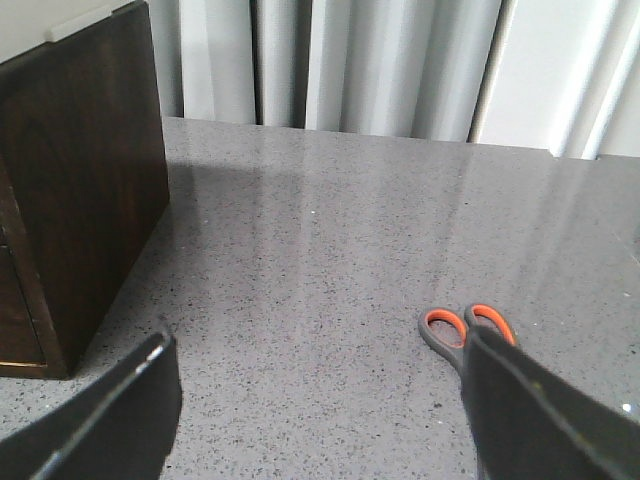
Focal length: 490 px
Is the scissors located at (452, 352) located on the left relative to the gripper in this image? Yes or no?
No.
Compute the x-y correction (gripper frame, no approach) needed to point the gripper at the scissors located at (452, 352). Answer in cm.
Aligning the claw with the scissors located at (452, 352) in the tool frame takes 10.2 centimetres to the right and 15.1 centimetres down.
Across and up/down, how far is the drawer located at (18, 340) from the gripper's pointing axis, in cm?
Aligning the claw with the drawer located at (18, 340) in the end effector's frame takes 19.5 centimetres to the left and 10.8 centimetres down.
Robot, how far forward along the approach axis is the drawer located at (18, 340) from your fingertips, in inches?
Something like 7.0 inches.
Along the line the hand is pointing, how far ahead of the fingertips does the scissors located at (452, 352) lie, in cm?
That'd be 22.1 centimetres.
